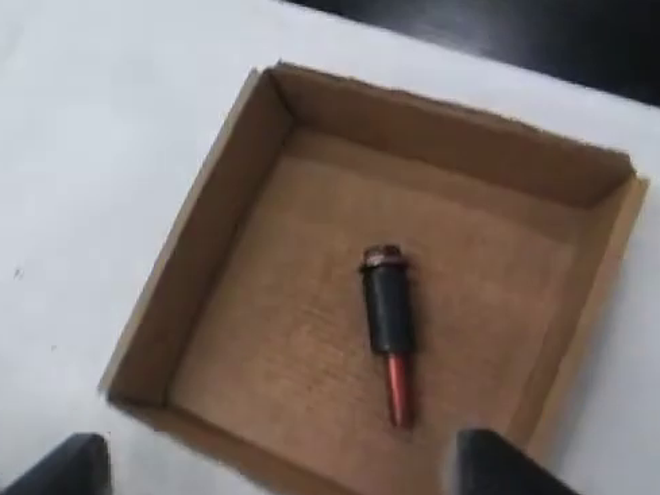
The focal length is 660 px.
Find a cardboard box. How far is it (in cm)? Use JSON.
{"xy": [284, 325], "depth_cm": 28.9}
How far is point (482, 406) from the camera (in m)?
0.26
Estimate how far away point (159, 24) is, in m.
0.34
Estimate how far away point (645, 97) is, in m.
0.28
